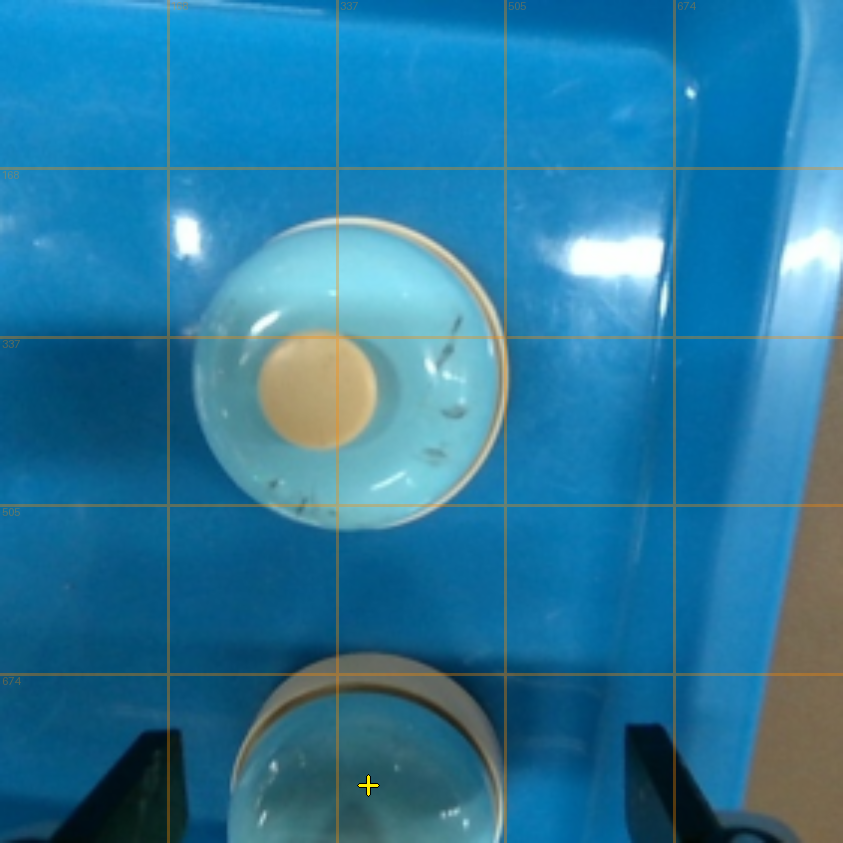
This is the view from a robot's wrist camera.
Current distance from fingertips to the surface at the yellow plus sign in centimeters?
1.5cm.
